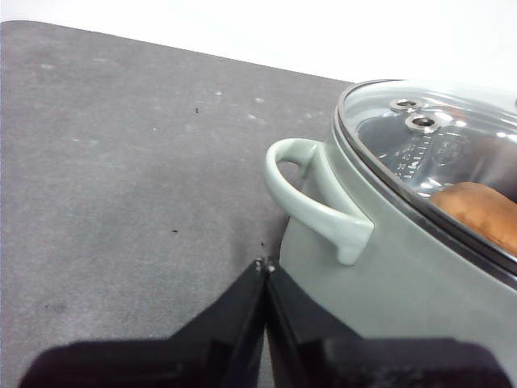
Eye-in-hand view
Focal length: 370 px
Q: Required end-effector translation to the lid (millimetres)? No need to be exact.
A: 121 to the right, 17 up, 151 forward
